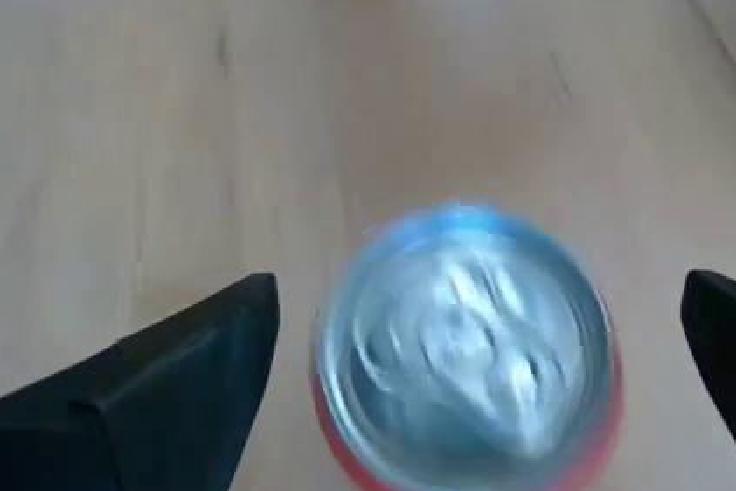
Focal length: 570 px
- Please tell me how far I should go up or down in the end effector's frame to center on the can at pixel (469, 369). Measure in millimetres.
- 8mm down
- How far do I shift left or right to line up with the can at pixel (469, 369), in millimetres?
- 4mm left
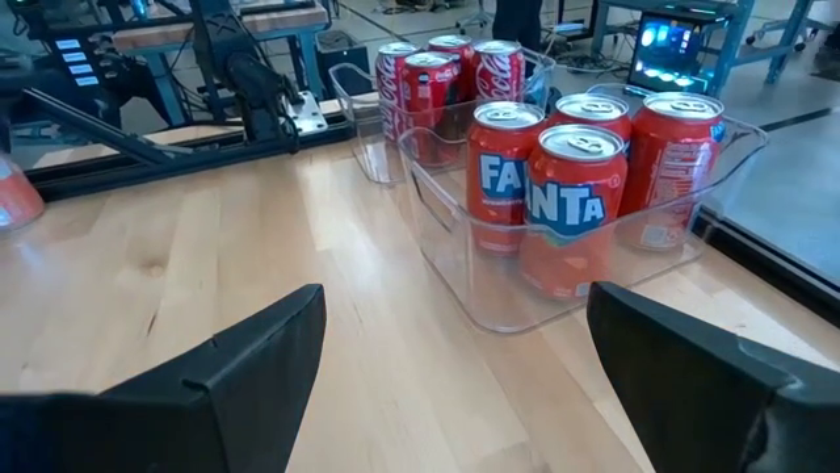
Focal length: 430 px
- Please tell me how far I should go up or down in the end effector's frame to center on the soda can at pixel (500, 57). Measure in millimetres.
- 77mm up
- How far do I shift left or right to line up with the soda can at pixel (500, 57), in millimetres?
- 79mm right
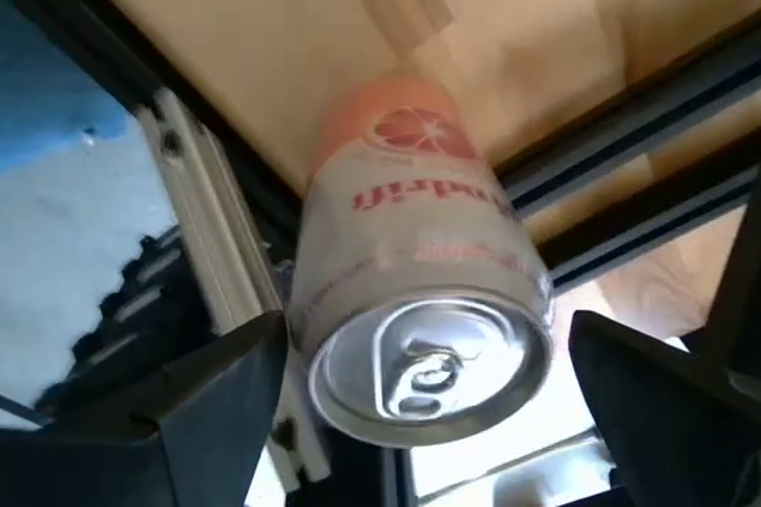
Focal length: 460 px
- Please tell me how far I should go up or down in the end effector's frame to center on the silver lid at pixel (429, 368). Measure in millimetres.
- 8mm down
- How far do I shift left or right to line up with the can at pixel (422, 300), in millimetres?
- 5mm left
